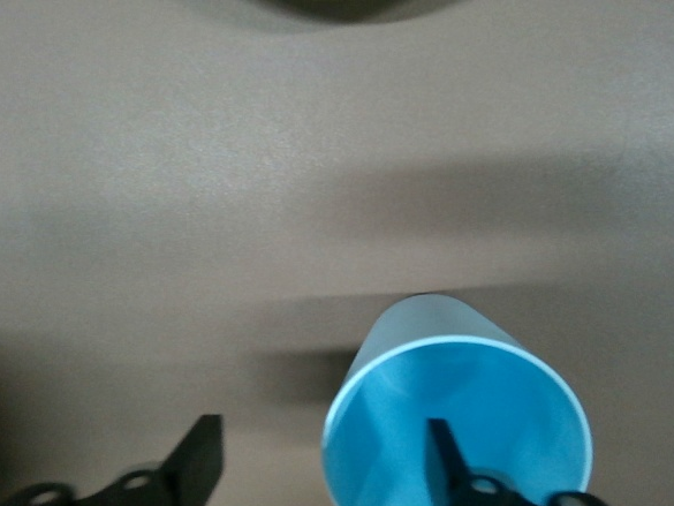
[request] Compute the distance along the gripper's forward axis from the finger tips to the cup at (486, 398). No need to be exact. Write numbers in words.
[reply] Three centimetres.
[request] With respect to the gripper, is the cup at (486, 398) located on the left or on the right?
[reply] Right.
